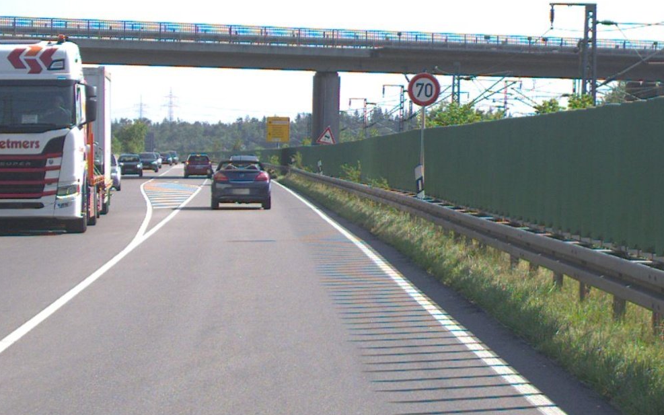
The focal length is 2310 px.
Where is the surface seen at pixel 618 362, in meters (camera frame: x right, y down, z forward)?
(1.95, 1.05, 15.74)

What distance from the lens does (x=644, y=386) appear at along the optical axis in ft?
47.3

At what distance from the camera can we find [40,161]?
144 ft

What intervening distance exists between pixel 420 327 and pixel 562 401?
6.06 metres

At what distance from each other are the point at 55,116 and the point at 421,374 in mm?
28930

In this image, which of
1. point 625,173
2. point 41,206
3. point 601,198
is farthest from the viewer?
point 41,206

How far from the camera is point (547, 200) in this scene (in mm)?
25912

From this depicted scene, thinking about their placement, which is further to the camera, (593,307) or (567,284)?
(567,284)

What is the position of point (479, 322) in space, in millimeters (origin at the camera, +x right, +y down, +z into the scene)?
(1314, 1019, 20618)

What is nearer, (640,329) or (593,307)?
(640,329)

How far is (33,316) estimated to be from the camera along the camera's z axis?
21.3 meters

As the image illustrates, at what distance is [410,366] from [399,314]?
16.8 ft

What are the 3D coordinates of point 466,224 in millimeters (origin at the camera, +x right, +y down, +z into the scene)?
(1923, 245, 32981)

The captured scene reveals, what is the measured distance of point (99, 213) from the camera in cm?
4480

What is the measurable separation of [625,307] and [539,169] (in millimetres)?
6824

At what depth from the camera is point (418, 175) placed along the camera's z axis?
48.8 m

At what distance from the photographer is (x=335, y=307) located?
74.1 ft

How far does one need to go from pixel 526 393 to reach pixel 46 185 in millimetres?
29976

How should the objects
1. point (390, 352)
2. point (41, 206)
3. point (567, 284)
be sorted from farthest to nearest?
point (41, 206) > point (567, 284) > point (390, 352)

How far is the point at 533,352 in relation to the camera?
691 inches

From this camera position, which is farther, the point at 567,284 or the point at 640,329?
the point at 567,284

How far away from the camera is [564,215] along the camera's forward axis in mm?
24337

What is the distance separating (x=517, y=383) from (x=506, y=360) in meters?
1.68
